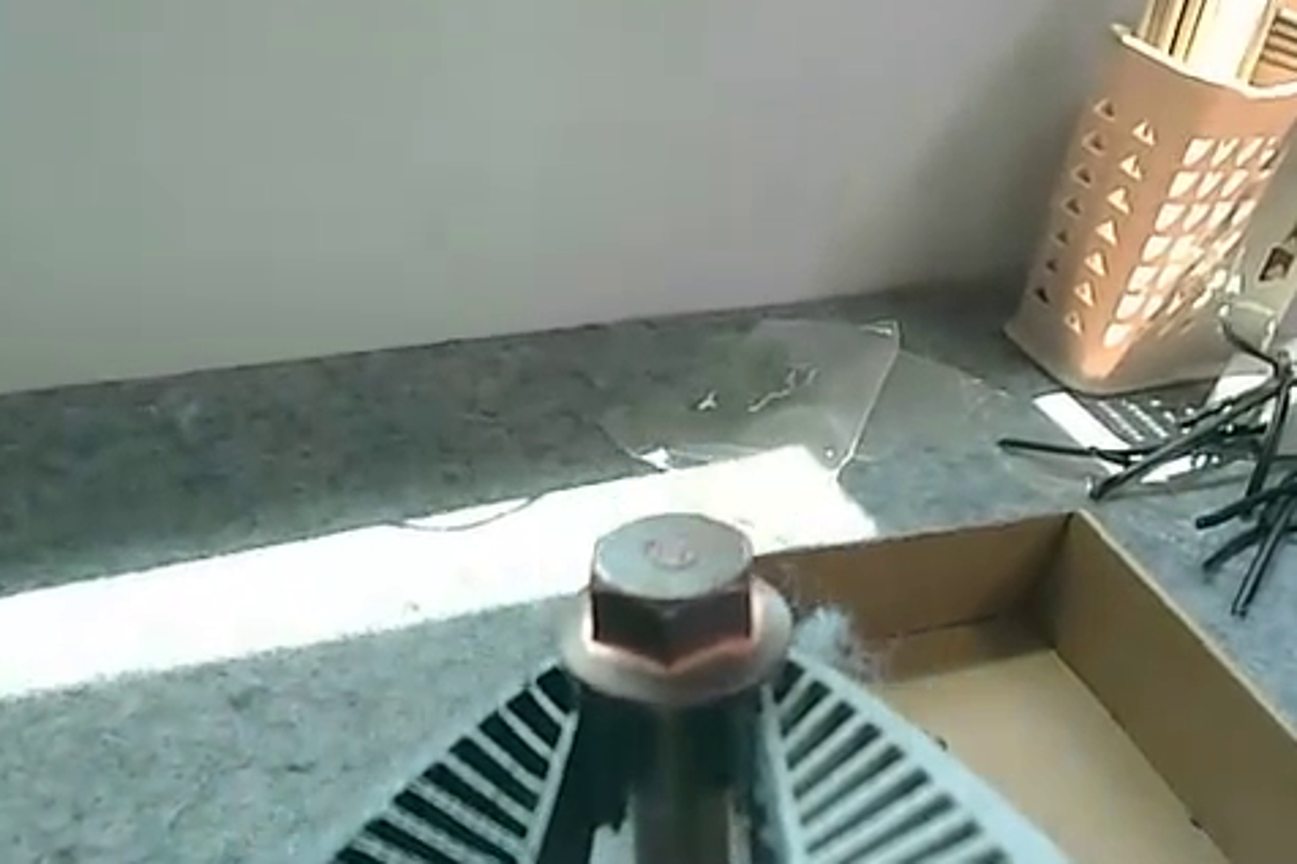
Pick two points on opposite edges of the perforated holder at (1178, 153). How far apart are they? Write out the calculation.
True size: about 15.2 cm
Edges: (1097, 390), (1209, 80)
Size in pixels = sqrt((1209 - 1097)^2 + (390 - 80)^2) = 330 px
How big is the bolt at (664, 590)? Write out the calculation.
True size: about 1.5 cm
Edges: (589, 590), (750, 590)
Size in pixels = 750 - 589 = 161 px
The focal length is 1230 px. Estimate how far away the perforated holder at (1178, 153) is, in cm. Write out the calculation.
Depth = focal length * true size / size in pixels = 1230 * 15.2 / 330 = 56.7 cm
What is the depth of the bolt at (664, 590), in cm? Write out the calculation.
Depth = focal length * true size / size in pixels = 1230 * 1.5 / 161 = 11.5 cm
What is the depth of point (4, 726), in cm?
33.6
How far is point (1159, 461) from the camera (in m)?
0.553
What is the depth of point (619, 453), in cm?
49.4
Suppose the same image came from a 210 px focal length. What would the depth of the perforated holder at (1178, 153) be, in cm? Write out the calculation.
Depth = focal length * true size / size in pixels = 210 * 15.2 / 330 = 9.7 cm
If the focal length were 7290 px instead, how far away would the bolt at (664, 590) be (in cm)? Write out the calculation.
Depth = focal length * true size / size in pixels = 7290 * 1.5 / 161 = 67.9 cm
